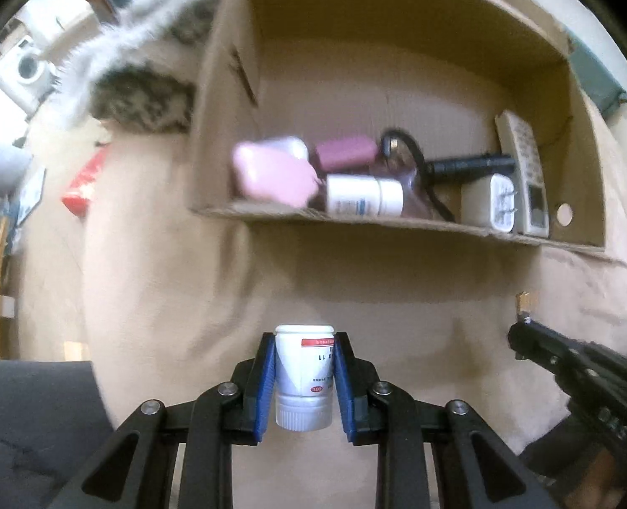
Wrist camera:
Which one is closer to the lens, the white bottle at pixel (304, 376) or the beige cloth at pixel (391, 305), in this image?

white bottle

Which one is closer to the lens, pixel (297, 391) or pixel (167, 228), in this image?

pixel (297, 391)

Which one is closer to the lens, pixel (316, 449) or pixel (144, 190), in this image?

pixel (316, 449)

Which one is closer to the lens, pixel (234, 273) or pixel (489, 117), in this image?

pixel (234, 273)

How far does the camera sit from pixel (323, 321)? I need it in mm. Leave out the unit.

154

